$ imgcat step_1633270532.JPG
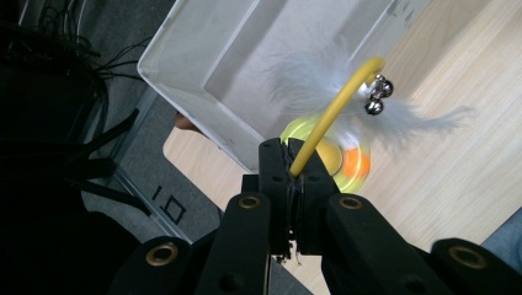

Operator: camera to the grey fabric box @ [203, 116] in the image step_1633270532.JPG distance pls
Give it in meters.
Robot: 0.43
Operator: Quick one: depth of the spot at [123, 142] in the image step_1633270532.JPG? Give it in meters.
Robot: 1.51
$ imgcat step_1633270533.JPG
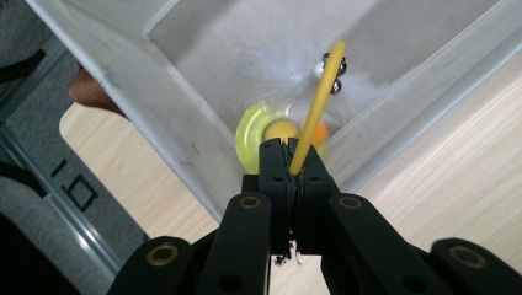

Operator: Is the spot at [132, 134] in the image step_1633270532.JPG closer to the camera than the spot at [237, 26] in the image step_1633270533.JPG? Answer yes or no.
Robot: No
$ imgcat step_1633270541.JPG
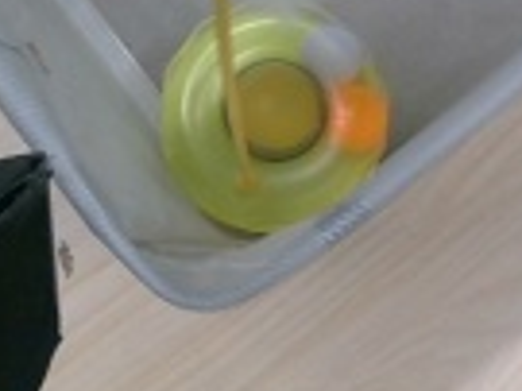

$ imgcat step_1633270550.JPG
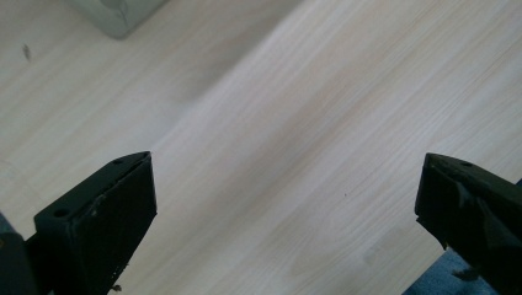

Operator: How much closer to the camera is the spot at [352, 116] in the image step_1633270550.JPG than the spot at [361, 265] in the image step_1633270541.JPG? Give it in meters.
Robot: 0.14
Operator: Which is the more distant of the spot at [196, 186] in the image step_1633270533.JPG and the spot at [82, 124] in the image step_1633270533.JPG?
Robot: spot at [82, 124] in the image step_1633270533.JPG
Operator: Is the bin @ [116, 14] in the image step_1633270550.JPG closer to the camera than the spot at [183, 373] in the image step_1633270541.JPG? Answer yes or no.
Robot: Yes
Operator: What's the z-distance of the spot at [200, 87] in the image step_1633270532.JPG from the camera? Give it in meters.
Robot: 0.59
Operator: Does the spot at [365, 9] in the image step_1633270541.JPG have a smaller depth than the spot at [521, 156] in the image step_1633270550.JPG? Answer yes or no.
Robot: No
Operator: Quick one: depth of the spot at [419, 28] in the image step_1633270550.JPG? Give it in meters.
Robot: 0.23
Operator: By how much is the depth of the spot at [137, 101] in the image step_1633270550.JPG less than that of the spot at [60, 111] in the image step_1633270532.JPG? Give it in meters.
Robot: 1.18
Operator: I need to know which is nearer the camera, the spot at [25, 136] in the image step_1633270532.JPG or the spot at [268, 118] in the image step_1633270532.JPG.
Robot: spot at [268, 118] in the image step_1633270532.JPG
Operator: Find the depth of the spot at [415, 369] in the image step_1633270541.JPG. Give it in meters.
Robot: 0.36
